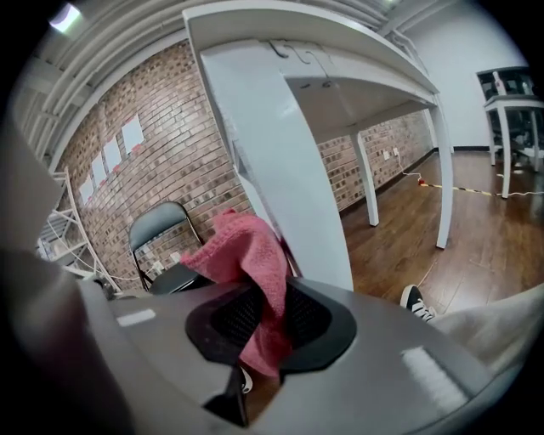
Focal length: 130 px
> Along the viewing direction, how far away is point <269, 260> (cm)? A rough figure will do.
9
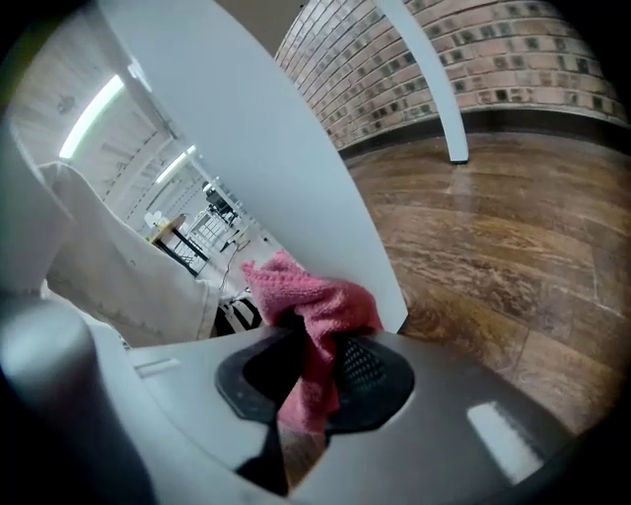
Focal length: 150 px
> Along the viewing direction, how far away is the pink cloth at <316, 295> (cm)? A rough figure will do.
9
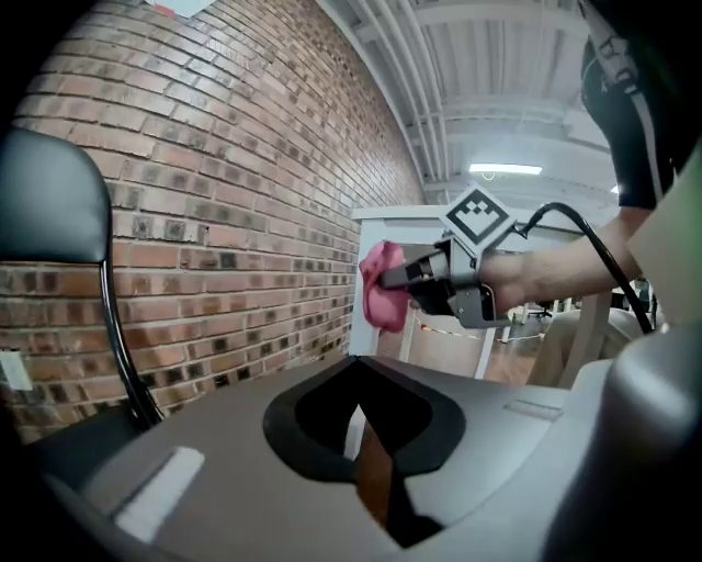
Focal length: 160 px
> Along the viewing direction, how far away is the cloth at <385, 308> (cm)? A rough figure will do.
24
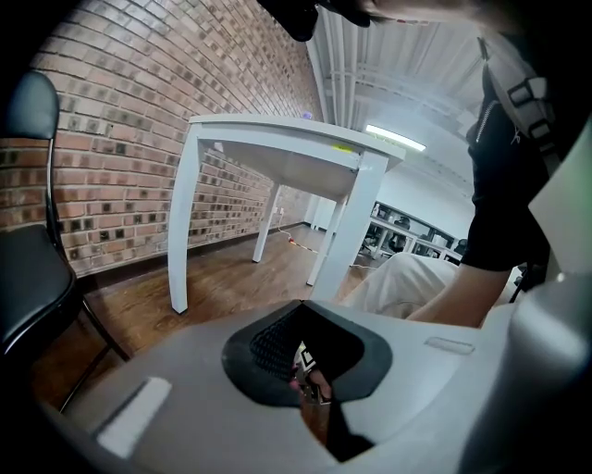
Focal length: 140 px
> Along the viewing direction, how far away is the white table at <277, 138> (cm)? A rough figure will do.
27
